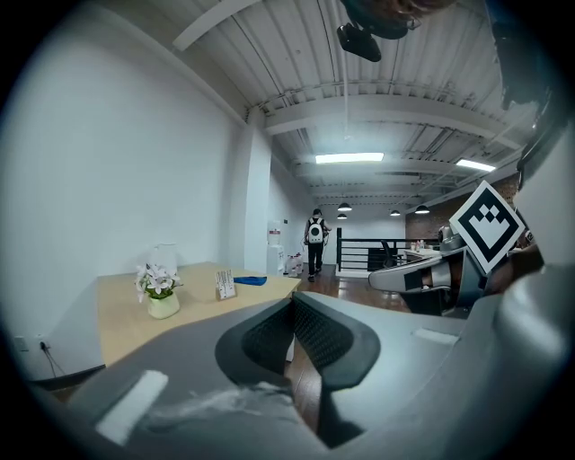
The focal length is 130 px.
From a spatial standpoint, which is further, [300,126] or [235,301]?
[300,126]

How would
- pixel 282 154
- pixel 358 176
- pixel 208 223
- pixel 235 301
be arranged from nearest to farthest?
pixel 235 301
pixel 208 223
pixel 282 154
pixel 358 176

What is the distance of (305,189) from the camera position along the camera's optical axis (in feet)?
15.41

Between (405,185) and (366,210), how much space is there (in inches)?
69.05

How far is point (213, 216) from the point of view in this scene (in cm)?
136.4

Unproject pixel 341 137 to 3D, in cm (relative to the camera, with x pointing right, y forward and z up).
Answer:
(106.0, 228.0, 175.3)

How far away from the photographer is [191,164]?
1.07 meters

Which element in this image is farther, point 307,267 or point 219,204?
point 307,267

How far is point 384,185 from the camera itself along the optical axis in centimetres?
411.6

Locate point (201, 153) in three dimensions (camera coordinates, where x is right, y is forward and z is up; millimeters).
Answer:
(-873, 1145, 753)

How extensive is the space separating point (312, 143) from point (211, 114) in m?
2.03

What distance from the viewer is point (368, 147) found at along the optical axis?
2.43m

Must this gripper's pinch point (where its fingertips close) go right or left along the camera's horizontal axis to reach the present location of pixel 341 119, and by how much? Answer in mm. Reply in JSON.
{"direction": "right", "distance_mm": 717}

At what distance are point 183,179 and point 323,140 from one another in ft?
8.42

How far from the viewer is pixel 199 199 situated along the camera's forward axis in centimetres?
118.6

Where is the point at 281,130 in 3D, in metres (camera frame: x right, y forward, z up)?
(-0.091, 1.802, 1.462)

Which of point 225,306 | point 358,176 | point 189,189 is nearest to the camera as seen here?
point 225,306

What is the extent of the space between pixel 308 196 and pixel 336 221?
4.952 feet

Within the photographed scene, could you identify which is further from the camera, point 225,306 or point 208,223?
point 208,223

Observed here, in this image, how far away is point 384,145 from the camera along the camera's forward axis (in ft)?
7.29

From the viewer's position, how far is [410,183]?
3320mm

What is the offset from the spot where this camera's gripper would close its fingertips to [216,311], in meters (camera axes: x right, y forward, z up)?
(-0.298, 0.352, -0.288)

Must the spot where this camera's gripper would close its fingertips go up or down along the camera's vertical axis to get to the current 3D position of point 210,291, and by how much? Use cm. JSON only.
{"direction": "down", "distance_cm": 29.2}

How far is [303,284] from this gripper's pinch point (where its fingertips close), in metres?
2.83

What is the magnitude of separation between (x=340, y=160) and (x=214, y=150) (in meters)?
1.91

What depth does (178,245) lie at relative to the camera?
994mm

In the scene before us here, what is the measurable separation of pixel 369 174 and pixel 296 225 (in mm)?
2742
